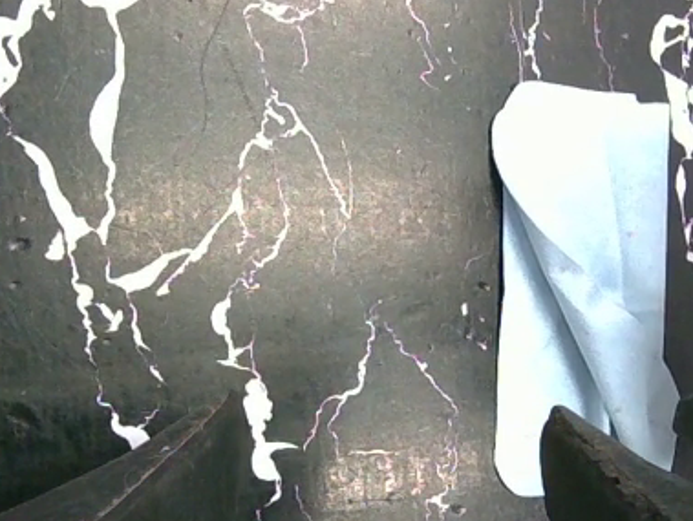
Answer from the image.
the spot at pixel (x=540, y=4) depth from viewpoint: 242 mm
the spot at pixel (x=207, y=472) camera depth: 122 mm
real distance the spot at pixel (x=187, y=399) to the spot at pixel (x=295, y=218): 59 mm
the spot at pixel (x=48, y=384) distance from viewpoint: 185 mm
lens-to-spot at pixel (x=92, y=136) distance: 195 mm
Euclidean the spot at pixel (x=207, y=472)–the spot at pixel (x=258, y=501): 81 mm
